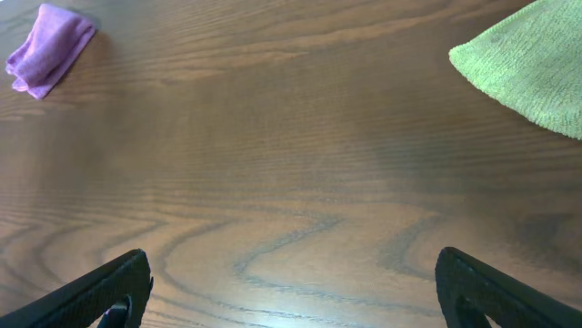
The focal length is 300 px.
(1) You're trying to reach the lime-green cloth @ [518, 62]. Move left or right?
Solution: Right.
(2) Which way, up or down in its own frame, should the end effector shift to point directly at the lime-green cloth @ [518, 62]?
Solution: Up.
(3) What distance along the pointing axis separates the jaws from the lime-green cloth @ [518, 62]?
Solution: 16.3 centimeters.
